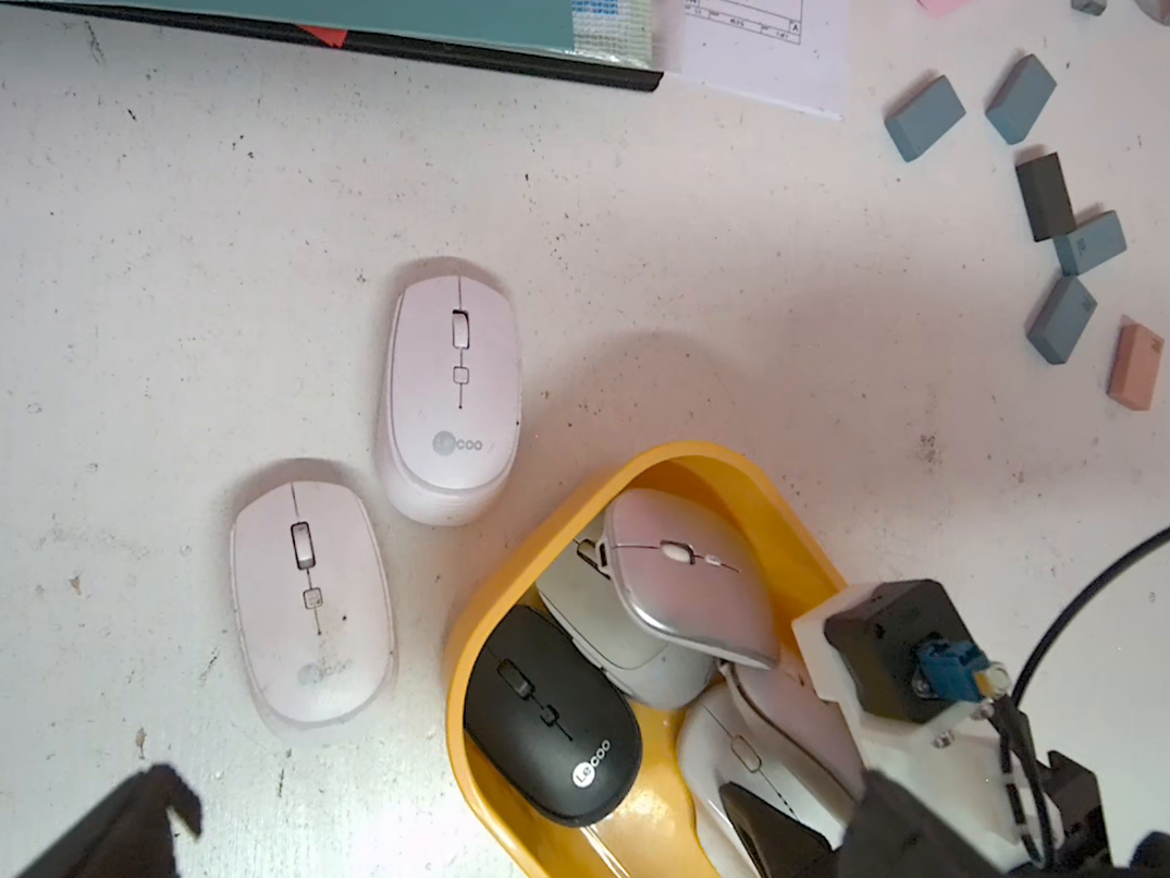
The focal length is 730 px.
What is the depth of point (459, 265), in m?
0.331
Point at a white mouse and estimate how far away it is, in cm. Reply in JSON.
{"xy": [450, 398], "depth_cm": 30.0}
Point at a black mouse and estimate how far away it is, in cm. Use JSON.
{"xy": [551, 720], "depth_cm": 30.4}
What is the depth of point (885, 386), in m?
0.399
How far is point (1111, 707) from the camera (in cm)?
44.0
